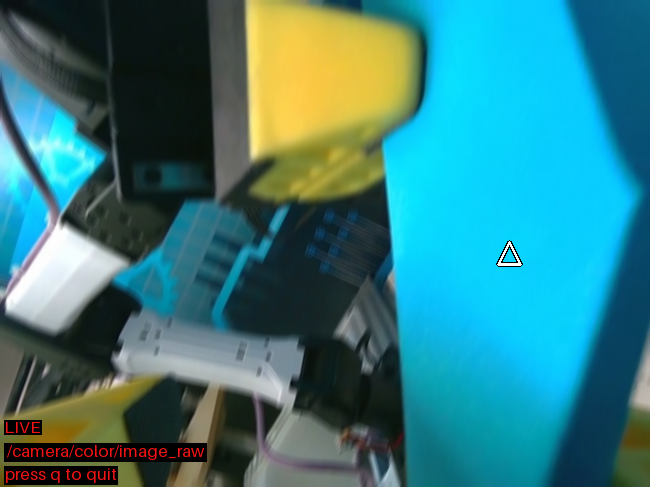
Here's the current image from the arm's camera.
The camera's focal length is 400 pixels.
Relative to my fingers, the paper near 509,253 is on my right.
